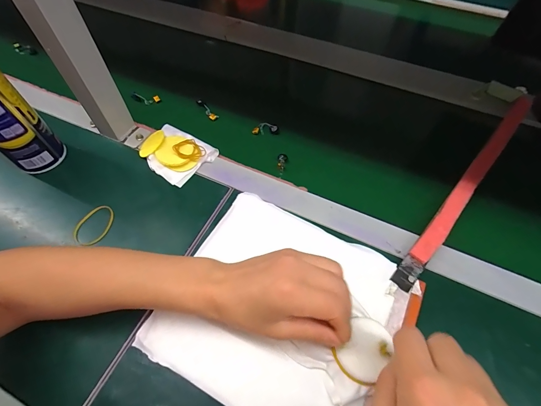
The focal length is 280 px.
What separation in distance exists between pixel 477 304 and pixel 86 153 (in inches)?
22.35

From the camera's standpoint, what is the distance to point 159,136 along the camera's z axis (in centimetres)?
43.6

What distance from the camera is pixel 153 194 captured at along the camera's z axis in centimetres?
39.7

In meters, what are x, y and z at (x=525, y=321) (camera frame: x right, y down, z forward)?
(0.278, 0.129, 0.308)

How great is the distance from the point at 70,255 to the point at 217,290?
149mm

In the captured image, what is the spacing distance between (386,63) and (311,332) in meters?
0.55

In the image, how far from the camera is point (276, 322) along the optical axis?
23.2 centimetres

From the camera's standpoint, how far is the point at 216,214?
1.237 feet

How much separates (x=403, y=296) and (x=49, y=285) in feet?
1.14

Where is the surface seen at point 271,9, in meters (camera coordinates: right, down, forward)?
(0.006, -0.918, 1.340)

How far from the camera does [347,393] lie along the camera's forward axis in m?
0.25

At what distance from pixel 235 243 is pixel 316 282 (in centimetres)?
14.8

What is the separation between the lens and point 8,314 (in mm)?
257

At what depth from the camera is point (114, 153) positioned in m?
0.44

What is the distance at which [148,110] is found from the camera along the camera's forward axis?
535 mm

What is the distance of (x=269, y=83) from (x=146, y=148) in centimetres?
77.1

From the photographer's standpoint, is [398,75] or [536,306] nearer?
[536,306]

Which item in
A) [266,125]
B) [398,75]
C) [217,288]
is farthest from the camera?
[398,75]

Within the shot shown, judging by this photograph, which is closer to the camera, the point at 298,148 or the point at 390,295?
the point at 390,295

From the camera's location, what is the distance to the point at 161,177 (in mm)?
411

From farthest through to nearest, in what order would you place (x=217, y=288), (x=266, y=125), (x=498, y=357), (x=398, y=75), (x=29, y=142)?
(x=398, y=75) > (x=266, y=125) > (x=29, y=142) > (x=498, y=357) > (x=217, y=288)

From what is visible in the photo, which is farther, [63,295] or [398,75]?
[398,75]

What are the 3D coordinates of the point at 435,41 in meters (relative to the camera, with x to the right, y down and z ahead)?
(1.307, -1.285, 2.243)
